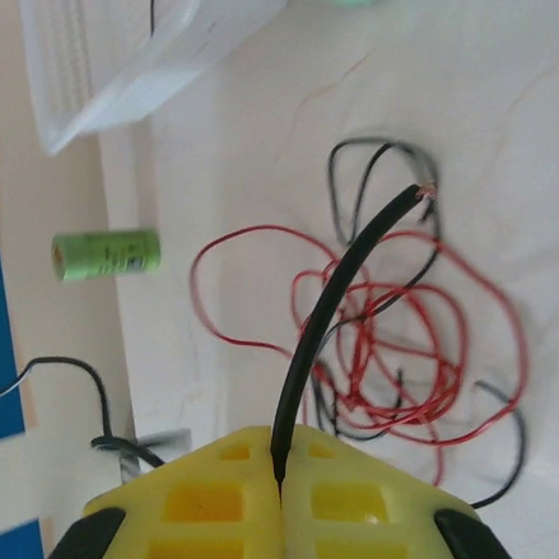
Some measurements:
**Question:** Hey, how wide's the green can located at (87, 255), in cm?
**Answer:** about 4.7 centimeters

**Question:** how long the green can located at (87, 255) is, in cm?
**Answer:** about 11.2 centimeters

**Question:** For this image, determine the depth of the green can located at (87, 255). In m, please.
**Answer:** about 0.523 meters

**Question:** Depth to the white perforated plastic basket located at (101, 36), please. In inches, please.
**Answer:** about 21.7 inches

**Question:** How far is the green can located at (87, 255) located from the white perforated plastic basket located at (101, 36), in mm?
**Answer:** about 247 millimeters

